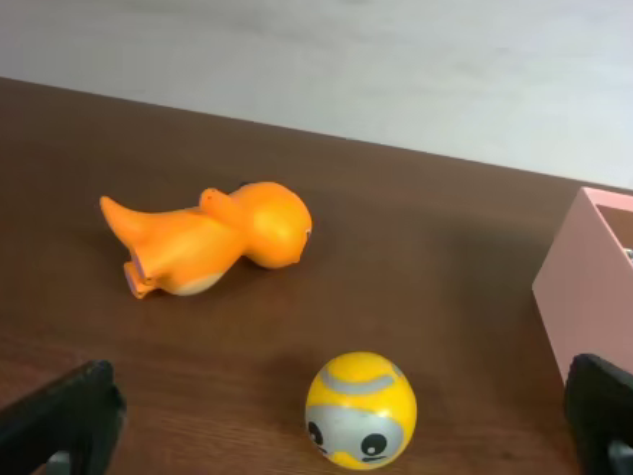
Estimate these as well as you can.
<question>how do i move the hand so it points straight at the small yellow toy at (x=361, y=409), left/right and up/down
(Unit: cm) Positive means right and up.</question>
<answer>+0.7, -10.7</answer>
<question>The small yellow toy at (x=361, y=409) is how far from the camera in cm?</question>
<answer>22.0</answer>
